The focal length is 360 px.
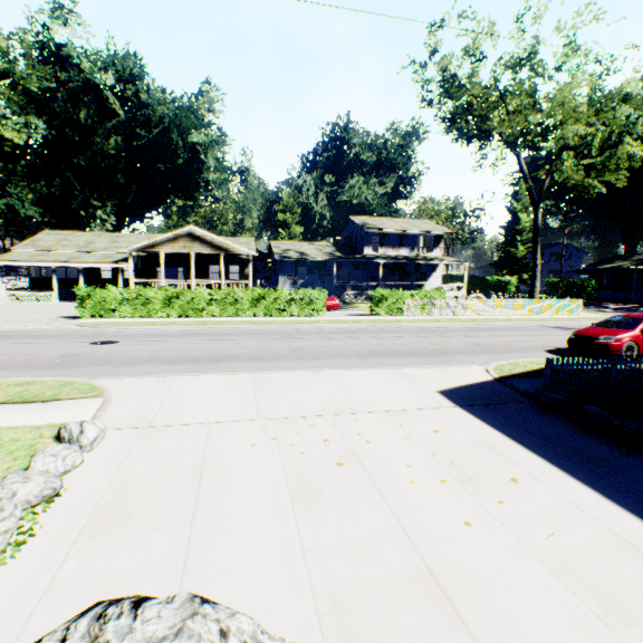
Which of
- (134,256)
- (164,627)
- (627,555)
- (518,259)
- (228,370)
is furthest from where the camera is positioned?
(518,259)

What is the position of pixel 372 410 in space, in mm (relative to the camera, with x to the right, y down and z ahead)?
(1135, 1998, 8109)

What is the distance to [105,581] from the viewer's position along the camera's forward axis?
3.52 meters

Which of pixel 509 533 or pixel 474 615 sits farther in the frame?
pixel 509 533

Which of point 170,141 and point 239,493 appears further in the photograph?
point 170,141

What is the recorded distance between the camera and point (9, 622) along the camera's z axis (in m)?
3.08

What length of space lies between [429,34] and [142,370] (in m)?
27.3

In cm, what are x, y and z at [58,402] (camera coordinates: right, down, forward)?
(-582, 179, 779)

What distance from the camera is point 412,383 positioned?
9.93m

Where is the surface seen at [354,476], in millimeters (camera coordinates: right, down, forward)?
(494, 2351, 5481)

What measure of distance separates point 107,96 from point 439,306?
56110 mm

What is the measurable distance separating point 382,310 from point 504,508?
2021cm

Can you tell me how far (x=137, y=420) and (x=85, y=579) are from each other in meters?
3.97

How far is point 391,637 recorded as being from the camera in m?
3.09

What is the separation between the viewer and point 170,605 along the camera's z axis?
2062 mm

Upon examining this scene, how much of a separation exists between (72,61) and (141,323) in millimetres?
51820

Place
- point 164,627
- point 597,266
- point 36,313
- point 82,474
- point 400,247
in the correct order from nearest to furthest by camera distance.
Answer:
point 164,627 < point 82,474 < point 36,313 < point 400,247 < point 597,266

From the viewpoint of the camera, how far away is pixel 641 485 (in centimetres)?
550

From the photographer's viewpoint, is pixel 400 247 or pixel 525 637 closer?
pixel 525 637

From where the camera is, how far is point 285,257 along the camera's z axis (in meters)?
38.9

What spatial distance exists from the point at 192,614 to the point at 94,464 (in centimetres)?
462

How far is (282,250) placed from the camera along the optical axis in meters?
41.1

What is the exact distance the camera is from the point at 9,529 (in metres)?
3.91
